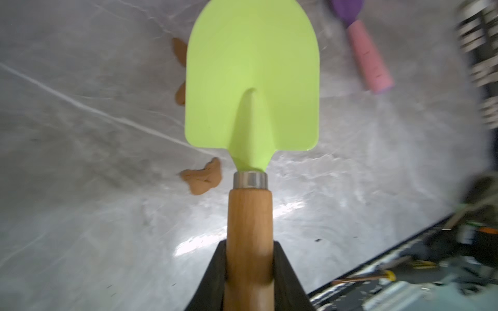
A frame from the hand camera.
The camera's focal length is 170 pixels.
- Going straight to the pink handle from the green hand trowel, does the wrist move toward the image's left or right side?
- right
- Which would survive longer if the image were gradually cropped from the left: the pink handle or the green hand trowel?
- the pink handle
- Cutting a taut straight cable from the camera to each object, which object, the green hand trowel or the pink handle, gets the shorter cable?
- the green hand trowel
